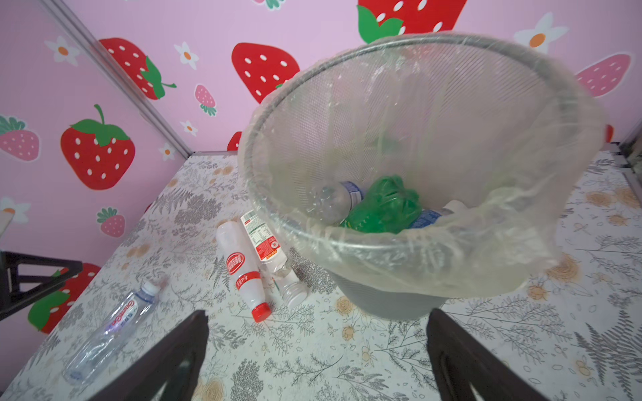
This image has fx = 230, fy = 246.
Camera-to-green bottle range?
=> Approx. 252 mm
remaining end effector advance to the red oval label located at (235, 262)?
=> Approx. 273 mm
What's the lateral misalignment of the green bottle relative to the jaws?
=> Right by 83 mm
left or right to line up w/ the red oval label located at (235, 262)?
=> Left
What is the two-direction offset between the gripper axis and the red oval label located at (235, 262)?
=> Left by 154 mm and down by 217 mm
